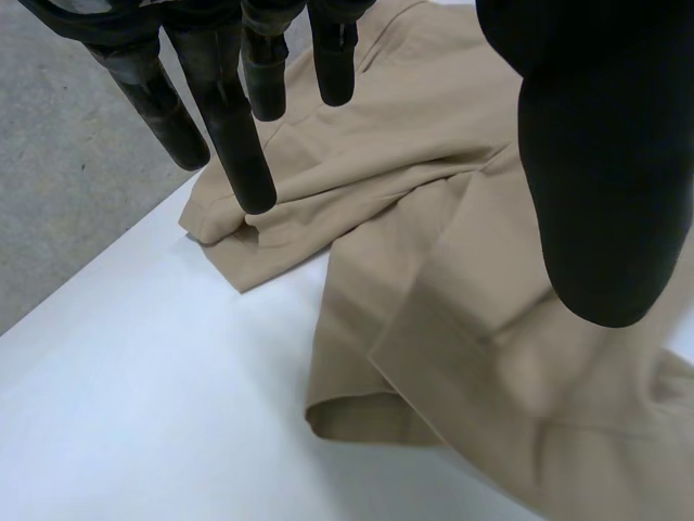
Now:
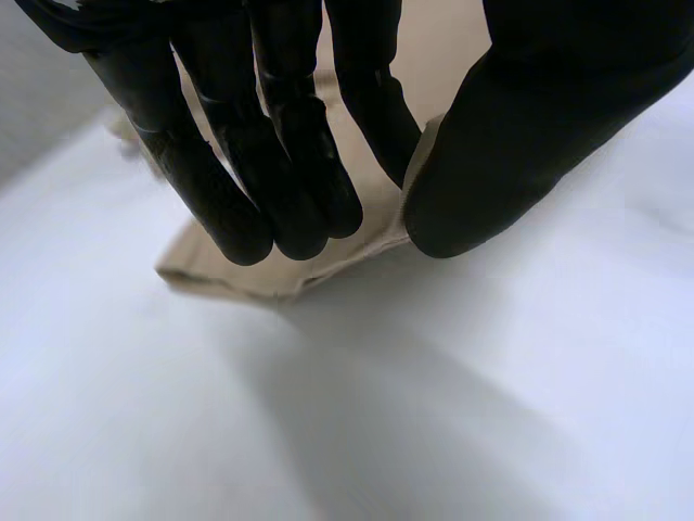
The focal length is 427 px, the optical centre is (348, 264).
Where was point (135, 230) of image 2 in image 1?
[222, 310]
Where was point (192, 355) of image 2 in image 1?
[291, 465]
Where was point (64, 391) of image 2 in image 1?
[157, 494]
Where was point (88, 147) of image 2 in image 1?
[174, 218]
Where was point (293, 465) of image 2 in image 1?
out of view
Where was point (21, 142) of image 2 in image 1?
[115, 215]
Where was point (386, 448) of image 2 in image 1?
out of view
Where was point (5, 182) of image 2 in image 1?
[101, 253]
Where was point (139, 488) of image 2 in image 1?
out of view
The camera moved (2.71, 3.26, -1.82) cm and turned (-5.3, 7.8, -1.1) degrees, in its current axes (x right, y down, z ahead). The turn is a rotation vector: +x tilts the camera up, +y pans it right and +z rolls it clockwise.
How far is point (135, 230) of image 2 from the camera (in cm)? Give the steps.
Same point in image 1: (222, 310)
Lens distortion: small
Without the rotation = (222, 310) rotated by (5.3, -7.8, 1.1) degrees = (156, 269)
Shift in y = 269 - 230 = 39 px
Pixels from centre = 269 - 264 = 5 px
Depth = (focal length × move down - pixels from centre × move ahead) / shift = (427 × 3.26 - 5 × (-1.82)) / 39 = (1392.02 - (-9.1)) / 39 = 1401.12 / 39 = 35.9 cm
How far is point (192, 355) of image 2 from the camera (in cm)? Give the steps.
Same point in image 1: (291, 465)
Lens distortion: small
Without the rotation = (291, 465) rotated by (5.3, -7.8, 1.1) degrees = (230, 422)
Shift in y = 422 - 355 = 67 px
Pixels from centre = 422 - 264 = 158 px
Depth = (focal length × move down - pixels from centre × move ahead) / shift = (427 × 3.26 - 158 × (-1.82)) / 67 = (1392.02 - (-287.56)) / 67 = 1679.58 / 67 = 25.1 cm
